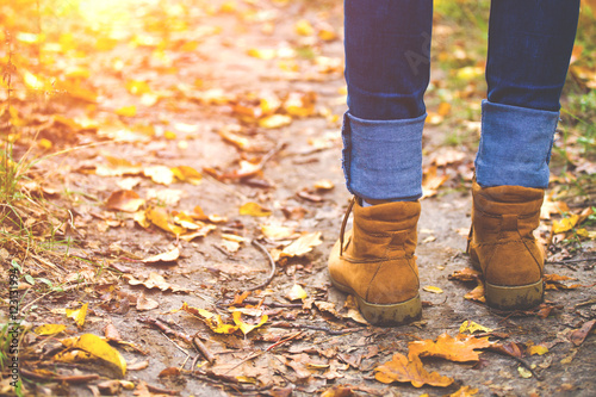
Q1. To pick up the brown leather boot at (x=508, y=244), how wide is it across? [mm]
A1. 83 millimeters.

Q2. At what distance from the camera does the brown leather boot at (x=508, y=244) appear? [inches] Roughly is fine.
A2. 34 inches.

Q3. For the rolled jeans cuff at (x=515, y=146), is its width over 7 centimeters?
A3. Yes.

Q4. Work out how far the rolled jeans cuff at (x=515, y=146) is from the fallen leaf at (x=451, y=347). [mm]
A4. 243 millimeters.

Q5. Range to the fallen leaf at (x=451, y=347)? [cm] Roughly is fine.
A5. 81 centimeters.

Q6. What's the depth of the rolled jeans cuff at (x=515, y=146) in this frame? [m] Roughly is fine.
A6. 0.83 meters.

